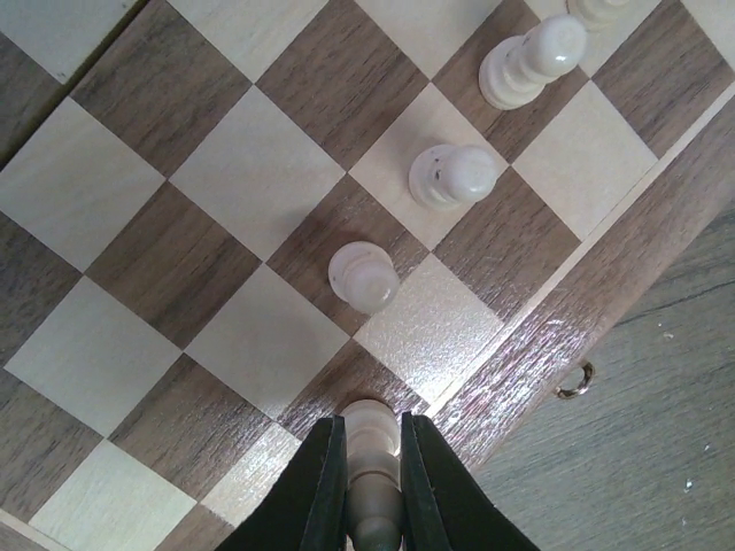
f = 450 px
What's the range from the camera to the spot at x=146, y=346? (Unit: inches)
4.4 in

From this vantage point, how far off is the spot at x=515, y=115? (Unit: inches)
4.5 in

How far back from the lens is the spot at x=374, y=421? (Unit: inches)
4.6 in

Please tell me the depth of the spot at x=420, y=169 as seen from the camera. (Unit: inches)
4.3 in

